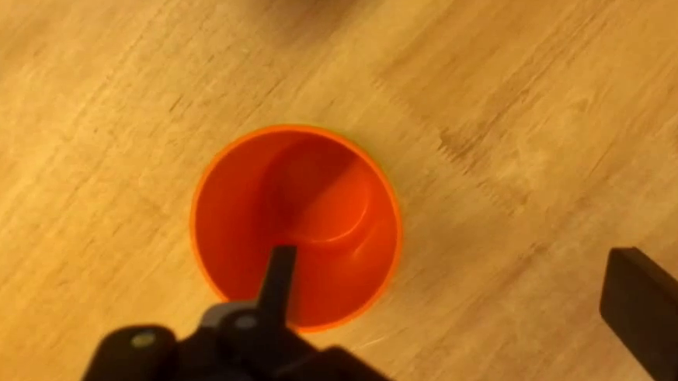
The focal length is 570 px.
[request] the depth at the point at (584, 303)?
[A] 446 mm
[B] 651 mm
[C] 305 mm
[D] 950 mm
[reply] [C] 305 mm
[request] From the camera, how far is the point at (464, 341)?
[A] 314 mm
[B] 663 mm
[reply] [A] 314 mm
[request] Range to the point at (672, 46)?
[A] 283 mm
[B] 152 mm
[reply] [A] 283 mm
